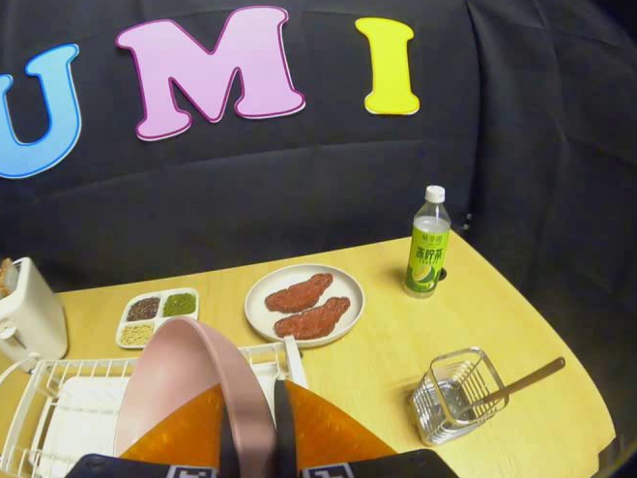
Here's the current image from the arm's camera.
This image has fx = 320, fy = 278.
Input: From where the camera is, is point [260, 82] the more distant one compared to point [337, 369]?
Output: Yes
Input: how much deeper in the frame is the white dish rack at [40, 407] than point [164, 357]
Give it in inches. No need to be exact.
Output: 3 inches
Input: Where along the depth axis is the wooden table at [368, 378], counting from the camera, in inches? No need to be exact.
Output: 15 inches
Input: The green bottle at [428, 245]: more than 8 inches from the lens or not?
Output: Yes
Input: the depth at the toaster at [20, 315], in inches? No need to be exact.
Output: 12 inches
